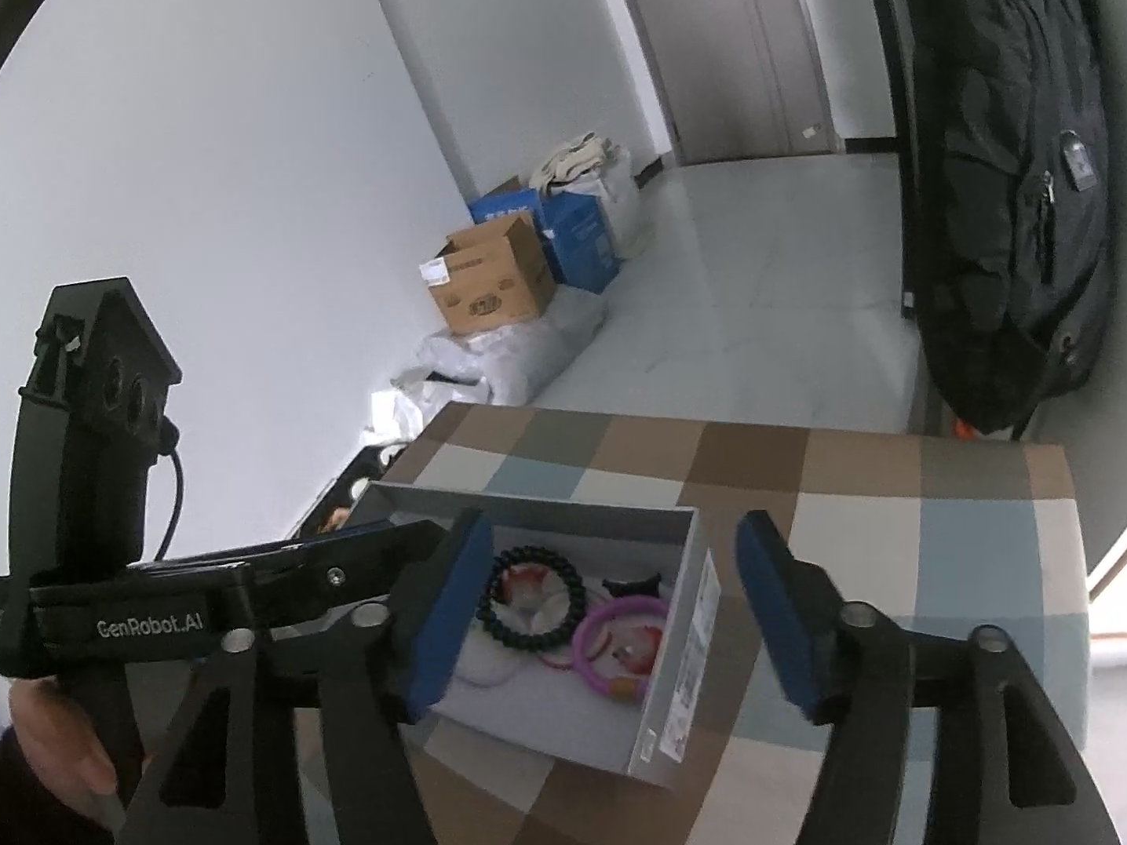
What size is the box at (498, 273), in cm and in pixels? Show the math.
Real size: about 29.4 cm
Opposite edges: (433, 297), (544, 257)
Apparent size = sqrt((544 - 433)^2 + (297 - 257)^2) = 118 px
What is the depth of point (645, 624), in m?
0.196
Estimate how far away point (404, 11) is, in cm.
96.9
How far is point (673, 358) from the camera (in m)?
1.097
